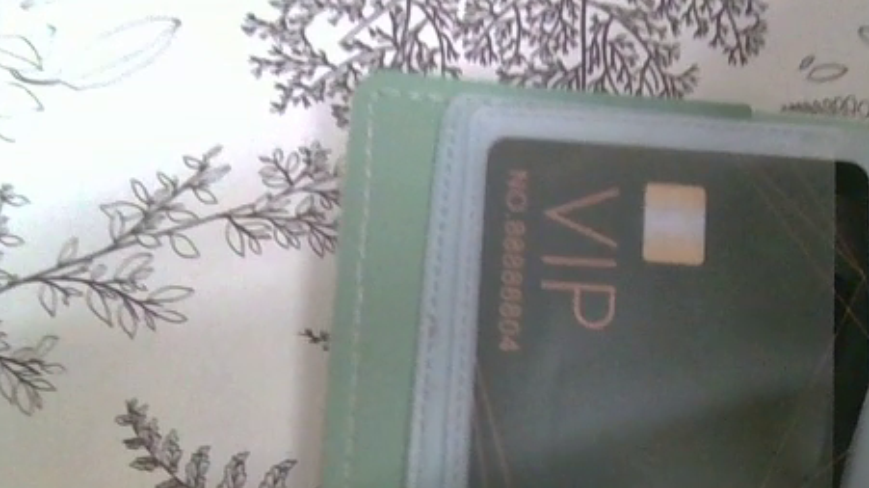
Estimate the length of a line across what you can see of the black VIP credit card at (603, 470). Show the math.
True size ≈ 4.8 cm
Edge pixels: (471, 463), (835, 484)
Apparent size = √((835 − 471)² + (484 − 463)²) = 365 px
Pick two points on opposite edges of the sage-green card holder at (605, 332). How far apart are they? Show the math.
True size ≈ 6.9 cm
Edge pixels: (327, 429), (841, 478)
Apparent size = √((841 − 327)² + (478 − 429)²) = 516 px
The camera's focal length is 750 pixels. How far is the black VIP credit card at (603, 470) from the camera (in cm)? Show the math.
Distance = focal length × true size / apparent size = 750 × 4.8 / 365 = 9.9 cm
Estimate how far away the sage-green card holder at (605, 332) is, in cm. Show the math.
Distance = focal length × true size / apparent size = 750 × 6.9 / 516 = 10.0 cm
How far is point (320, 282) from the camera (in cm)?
11.2
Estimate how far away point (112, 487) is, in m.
0.108
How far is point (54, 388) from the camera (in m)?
0.110
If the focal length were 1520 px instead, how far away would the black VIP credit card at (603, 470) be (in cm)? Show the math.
Distance = focal length × true size / apparent size = 1520 × 4.8 / 365 = 20.0 cm
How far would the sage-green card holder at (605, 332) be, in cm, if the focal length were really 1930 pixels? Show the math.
Distance = focal length × true size / apparent size = 1930 × 6.9 / 516 = 25.8 cm
